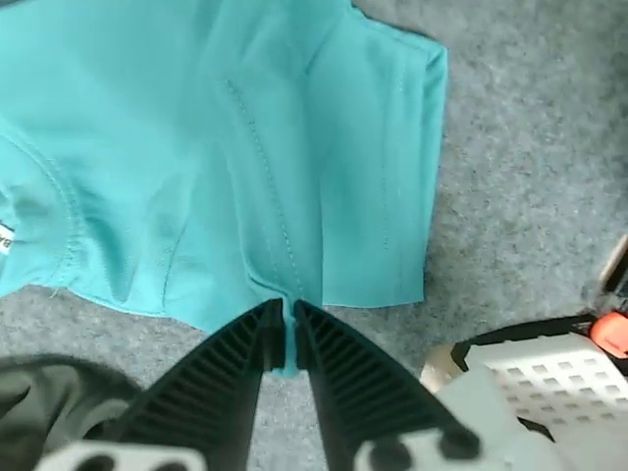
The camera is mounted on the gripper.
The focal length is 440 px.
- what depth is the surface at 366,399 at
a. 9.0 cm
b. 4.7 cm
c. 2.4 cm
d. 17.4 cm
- a.
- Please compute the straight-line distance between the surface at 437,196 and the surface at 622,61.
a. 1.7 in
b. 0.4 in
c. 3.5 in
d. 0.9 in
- c.
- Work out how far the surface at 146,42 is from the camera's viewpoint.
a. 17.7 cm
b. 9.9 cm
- a.
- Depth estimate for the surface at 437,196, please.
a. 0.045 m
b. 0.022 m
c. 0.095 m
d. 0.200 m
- d.
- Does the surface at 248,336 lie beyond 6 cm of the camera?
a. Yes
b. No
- a.
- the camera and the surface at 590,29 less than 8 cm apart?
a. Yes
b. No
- b.
